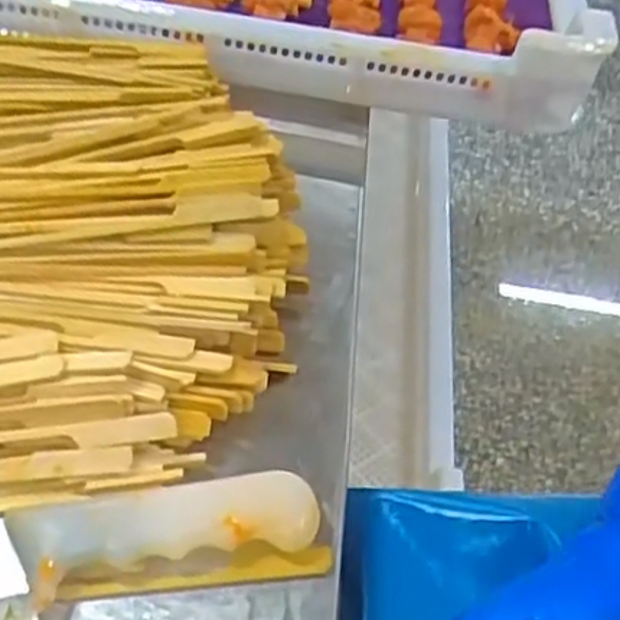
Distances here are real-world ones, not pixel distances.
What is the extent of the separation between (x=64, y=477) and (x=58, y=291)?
86 millimetres

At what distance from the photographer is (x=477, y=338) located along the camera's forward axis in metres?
1.614

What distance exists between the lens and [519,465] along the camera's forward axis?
4.760 ft

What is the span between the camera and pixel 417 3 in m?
0.593

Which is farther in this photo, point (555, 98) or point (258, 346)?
point (555, 98)

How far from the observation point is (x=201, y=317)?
37.9 cm

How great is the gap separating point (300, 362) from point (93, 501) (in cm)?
12.0

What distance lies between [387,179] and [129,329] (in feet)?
1.993

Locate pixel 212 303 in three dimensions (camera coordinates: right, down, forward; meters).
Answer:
(-0.044, -0.003, 0.381)

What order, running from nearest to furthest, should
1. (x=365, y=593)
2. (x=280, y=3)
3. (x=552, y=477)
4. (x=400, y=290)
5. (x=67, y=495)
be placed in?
(x=67, y=495), (x=365, y=593), (x=280, y=3), (x=400, y=290), (x=552, y=477)

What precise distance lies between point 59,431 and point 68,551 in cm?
5.0

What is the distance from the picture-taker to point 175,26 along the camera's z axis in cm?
53.5

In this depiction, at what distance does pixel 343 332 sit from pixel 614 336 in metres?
1.355

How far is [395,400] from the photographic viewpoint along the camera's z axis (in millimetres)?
921

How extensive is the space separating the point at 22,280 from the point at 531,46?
1.063ft

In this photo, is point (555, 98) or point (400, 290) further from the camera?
point (400, 290)

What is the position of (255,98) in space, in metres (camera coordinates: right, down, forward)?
(-0.034, -0.132, 0.527)

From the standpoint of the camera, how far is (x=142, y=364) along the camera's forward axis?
36.3 cm

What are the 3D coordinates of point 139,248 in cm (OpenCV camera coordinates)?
(-8.1, -2.9, 40.0)

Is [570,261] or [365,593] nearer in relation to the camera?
[365,593]

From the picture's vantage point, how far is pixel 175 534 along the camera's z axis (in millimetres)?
336

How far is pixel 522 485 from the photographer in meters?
1.442

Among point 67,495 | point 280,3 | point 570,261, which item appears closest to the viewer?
point 67,495
